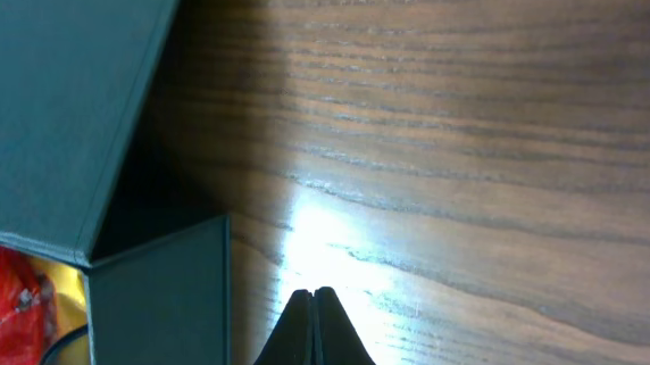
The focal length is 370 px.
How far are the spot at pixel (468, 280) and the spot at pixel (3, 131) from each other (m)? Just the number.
0.200
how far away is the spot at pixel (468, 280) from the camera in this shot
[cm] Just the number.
15.6
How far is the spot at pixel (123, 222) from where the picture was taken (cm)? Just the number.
16.0
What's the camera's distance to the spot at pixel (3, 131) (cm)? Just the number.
14.2
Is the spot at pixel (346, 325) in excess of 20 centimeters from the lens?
no
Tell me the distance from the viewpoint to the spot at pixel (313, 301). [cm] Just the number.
8.3
